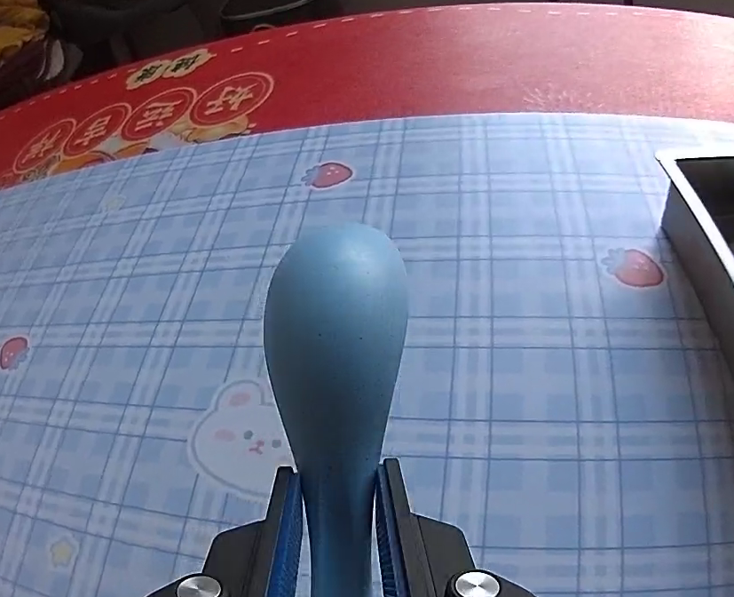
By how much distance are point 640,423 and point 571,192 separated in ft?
0.440

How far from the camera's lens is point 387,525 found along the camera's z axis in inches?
3.61

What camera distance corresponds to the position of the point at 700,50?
1.178 ft

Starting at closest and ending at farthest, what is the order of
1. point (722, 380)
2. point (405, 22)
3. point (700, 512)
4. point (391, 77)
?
point (700, 512), point (722, 380), point (391, 77), point (405, 22)

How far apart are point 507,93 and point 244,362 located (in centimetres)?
24.7

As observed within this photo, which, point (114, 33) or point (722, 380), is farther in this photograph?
point (114, 33)

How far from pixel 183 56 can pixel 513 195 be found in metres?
0.405

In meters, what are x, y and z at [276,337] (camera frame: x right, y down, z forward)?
(-0.020, 0.008, 0.121)

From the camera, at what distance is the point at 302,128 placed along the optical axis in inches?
14.22

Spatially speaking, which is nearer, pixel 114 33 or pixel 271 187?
pixel 271 187

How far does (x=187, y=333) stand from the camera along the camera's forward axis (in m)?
0.263

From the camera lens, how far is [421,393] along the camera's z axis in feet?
0.714

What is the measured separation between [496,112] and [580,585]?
27.8 centimetres

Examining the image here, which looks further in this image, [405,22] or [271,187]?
[405,22]

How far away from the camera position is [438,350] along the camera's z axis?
0.229 metres

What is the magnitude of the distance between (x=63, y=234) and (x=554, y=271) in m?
0.323

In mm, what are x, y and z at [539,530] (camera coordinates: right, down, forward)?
(61, 79, 173)

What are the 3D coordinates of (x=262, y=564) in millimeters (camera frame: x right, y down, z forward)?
(-17, 42, 80)

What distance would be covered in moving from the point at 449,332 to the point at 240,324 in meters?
0.099

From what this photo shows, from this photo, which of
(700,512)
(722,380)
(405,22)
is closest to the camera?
(700,512)

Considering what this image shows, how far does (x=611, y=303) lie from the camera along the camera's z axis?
227mm

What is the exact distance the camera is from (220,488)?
0.206 m

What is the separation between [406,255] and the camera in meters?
0.268
